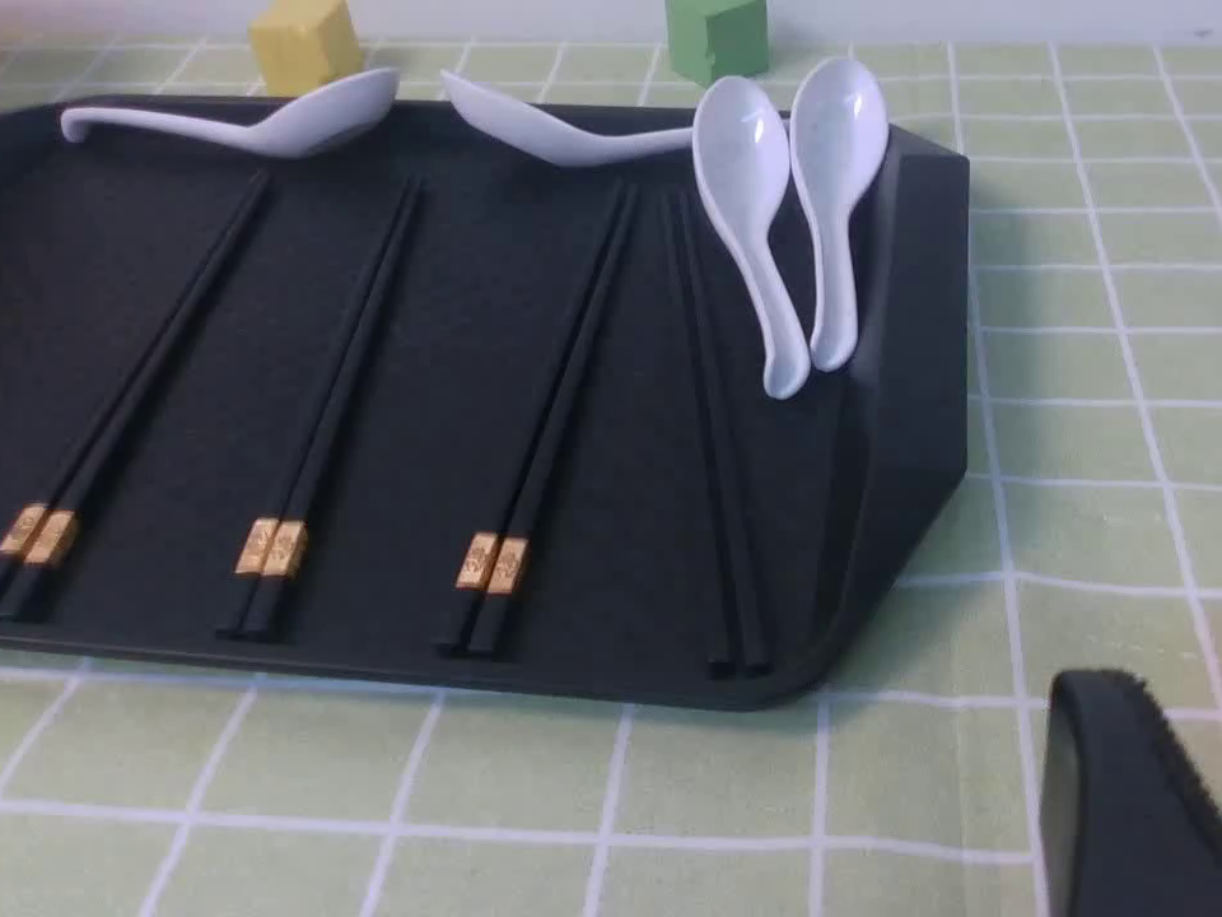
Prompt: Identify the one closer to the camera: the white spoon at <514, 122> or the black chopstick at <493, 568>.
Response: black chopstick

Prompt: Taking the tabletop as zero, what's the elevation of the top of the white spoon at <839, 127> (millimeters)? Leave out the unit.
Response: 43

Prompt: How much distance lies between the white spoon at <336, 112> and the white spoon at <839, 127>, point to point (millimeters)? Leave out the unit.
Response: 213

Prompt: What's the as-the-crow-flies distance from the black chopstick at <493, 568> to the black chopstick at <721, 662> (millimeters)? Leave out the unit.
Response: 74

